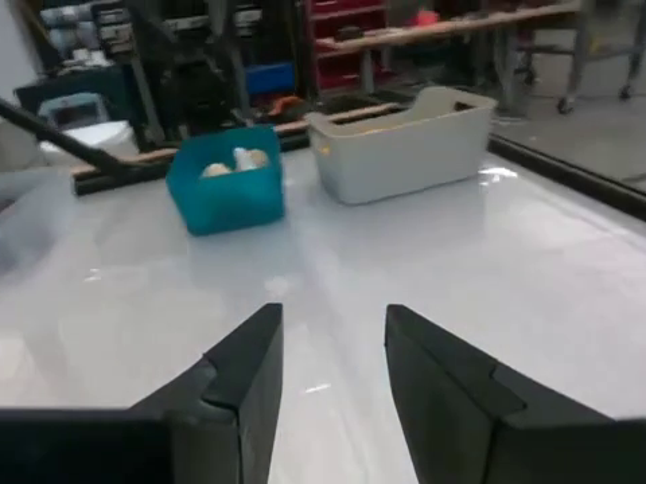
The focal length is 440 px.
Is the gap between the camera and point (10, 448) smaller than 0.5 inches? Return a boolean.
false
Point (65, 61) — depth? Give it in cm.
222.5 centimeters
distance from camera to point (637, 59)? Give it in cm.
329.7 centimeters
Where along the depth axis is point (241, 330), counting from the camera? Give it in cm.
8.6 centimeters
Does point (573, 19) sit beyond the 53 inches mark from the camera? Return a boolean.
true
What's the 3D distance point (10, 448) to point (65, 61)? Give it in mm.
2755 millimeters
